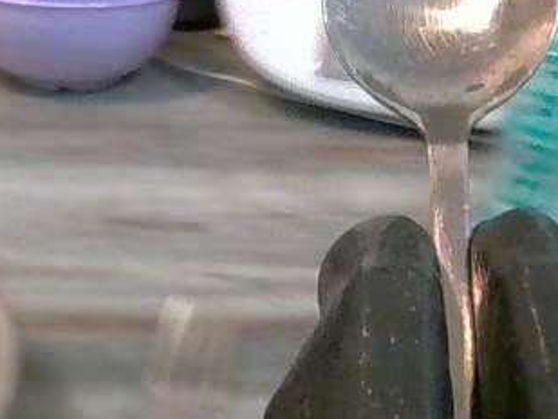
[request] distance from camera to the surface at 302,241? Give it in mm. Number only.
[reply] 335
[request] Please tell me the depth of the surface at 511,161 as seen from the camera. Give it in mm. Number only.
[reply] 309
[request] what is distance of the surface at 344,11 to the camera
Give it in mm. Number only.
[reply] 127
